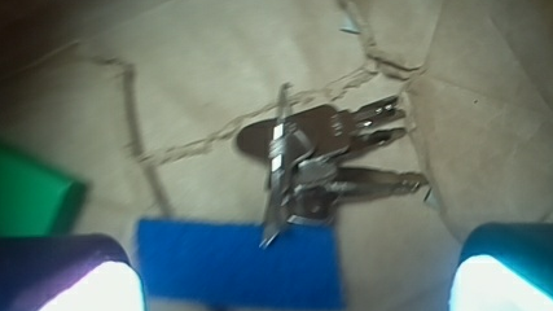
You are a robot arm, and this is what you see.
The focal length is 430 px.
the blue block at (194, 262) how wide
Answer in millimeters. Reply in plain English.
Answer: The blue block at (194, 262) is roughly 27mm across.
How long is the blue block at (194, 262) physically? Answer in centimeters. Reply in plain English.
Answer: The length of the blue block at (194, 262) is about 6.8cm.
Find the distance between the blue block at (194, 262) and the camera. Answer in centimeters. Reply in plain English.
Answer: The camera sees the blue block at (194, 262) at a depth of 14.1cm.
